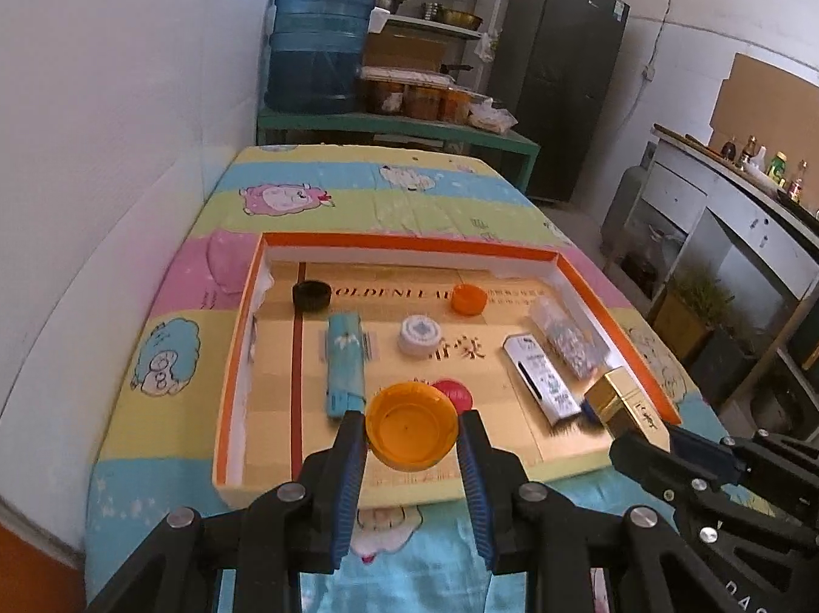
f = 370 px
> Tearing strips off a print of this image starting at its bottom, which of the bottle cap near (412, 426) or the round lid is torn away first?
the bottle cap
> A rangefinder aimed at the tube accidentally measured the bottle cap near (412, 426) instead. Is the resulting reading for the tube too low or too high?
too low
